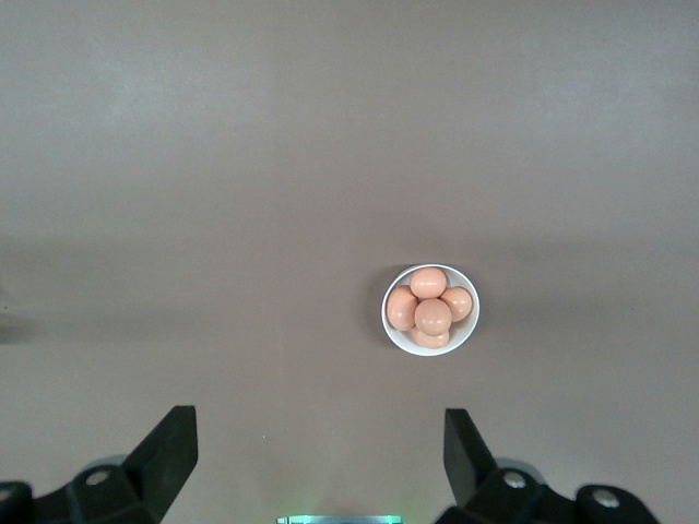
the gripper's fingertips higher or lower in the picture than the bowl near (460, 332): Lower
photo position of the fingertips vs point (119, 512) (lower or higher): Higher
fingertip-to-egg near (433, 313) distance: 34.9 centimeters
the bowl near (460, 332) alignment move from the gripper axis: Right: 14.9 centimeters; down: 6.7 centimeters
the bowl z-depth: 52.6 centimeters
